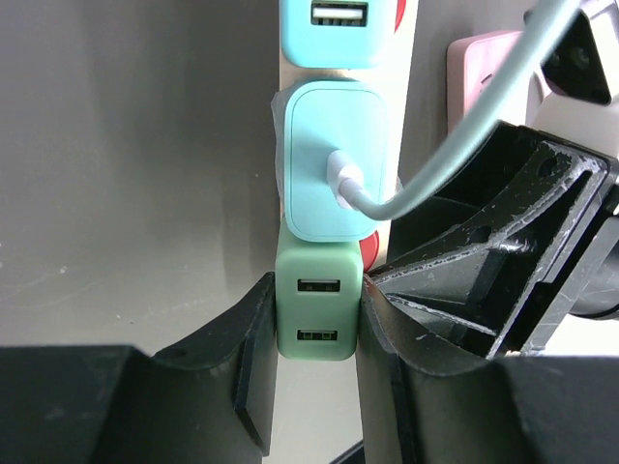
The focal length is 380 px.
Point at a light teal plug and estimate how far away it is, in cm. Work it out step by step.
Position in the image: (319, 275)
Edges: (275, 288), (360, 296)
Size in the image = √((360 - 275)² + (296 - 288)²) = 85 px
True size ≈ 2.6 cm
Distance from the camera = focal length · true size / size in the image = 380 · 2.6 / 85 = 11.6 cm
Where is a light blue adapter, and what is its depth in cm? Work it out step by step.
Position in the image: (340, 34)
Edges: (280, 34), (394, 34)
Size in the image = 394 - 280 = 114 px
True size ≈ 2.7 cm
Distance from the camera = focal length · true size / size in the image = 380 · 2.7 / 114 = 9.0 cm
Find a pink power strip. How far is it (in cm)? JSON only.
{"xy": [476, 58], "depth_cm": 22.5}
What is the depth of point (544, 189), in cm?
13.3
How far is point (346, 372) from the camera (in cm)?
28.0
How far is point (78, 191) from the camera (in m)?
0.13
